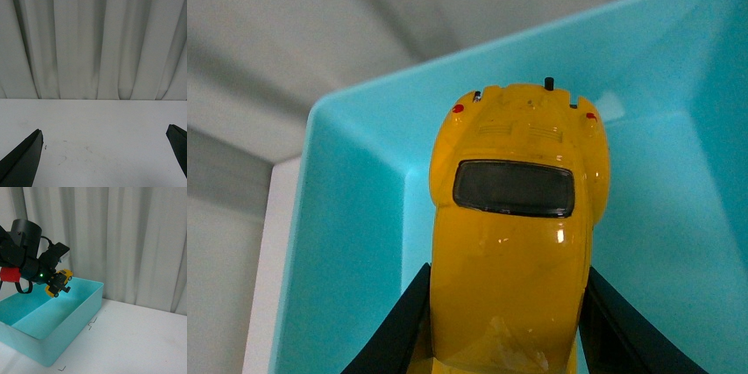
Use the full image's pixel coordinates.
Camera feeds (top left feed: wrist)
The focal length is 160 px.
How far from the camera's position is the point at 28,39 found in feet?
1.605

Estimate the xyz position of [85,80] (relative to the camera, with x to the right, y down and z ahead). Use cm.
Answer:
(-3.1, -4.9, 56.6)

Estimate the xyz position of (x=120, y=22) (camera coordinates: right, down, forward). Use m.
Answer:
(0.077, -0.203, 0.447)

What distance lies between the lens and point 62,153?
0.397 meters

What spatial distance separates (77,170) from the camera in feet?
1.171

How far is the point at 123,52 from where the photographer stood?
0.511 meters

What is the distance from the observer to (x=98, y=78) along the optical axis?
566mm

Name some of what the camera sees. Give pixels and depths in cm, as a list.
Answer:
- curtain (78, 46): 49.1 cm

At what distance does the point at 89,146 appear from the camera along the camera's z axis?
1.379 ft

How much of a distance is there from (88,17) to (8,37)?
0.837ft

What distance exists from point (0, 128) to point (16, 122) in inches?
1.94

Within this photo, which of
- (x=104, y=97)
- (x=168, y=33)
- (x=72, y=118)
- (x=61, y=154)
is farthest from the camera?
(x=104, y=97)

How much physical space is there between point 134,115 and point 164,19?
307 millimetres

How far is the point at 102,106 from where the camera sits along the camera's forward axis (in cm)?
59.4

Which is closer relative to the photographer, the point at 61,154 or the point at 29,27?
the point at 61,154

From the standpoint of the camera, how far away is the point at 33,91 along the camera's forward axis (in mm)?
604

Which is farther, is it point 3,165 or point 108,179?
point 108,179

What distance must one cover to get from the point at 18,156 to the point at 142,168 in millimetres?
361
